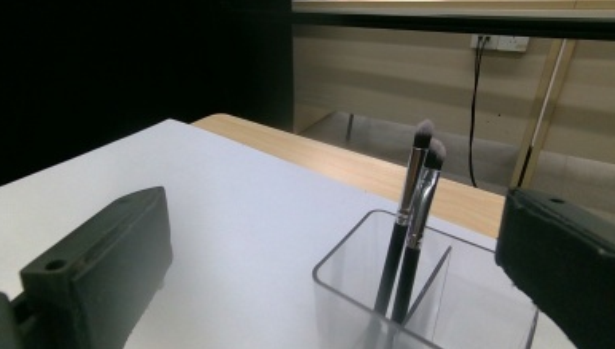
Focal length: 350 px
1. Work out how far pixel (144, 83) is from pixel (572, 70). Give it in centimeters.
About 139 centimeters.
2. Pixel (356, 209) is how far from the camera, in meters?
About 0.35 meters.
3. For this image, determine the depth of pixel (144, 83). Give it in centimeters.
About 116 centimeters.
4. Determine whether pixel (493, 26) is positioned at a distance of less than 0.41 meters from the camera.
No.
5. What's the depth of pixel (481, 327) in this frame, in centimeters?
About 18 centimeters.
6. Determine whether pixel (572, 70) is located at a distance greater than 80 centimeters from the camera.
Yes.
